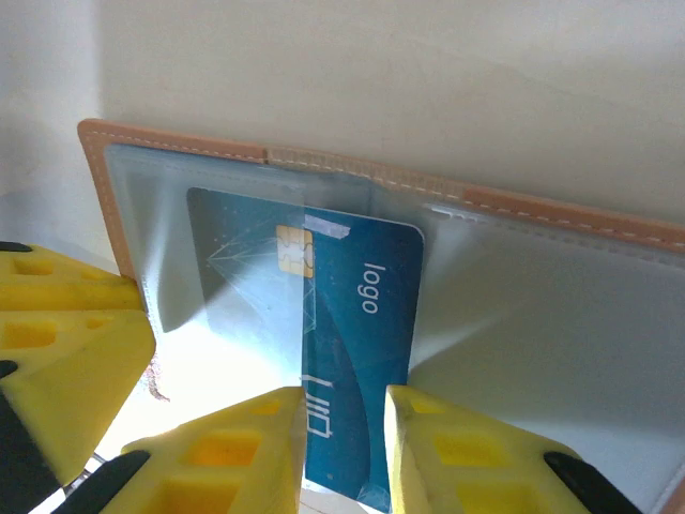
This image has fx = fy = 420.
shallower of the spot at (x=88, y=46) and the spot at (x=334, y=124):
The spot at (x=334, y=124).
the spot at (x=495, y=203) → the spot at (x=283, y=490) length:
2 in.
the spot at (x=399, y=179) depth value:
3 in.
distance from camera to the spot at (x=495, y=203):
3 in.
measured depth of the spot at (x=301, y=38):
3 in.
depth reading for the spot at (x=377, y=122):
3 in.
